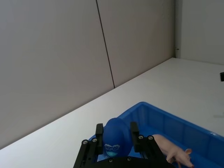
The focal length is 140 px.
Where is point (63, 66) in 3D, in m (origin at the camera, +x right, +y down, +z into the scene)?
(-0.163, -0.050, 0.454)

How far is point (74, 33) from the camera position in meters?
0.447

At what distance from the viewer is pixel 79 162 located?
0.135 m

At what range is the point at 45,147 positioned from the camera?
37.3 cm

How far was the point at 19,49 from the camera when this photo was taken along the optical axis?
0.372 meters

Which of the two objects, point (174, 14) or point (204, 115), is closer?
point (204, 115)

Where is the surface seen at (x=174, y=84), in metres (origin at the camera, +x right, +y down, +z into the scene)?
(0.246, 0.009, 0.544)

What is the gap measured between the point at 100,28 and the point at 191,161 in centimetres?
46.3

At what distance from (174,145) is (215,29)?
1.821 feet

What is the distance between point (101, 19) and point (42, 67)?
0.848 feet

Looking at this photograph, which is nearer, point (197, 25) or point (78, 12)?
point (78, 12)

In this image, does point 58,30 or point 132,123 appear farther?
point 58,30

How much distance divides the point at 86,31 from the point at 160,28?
0.392 metres

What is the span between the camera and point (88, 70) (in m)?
0.512

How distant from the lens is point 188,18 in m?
0.639

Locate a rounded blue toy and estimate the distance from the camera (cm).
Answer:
(116, 136), 15.6 cm

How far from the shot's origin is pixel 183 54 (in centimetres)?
73.3

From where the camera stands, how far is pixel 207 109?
1.293 ft
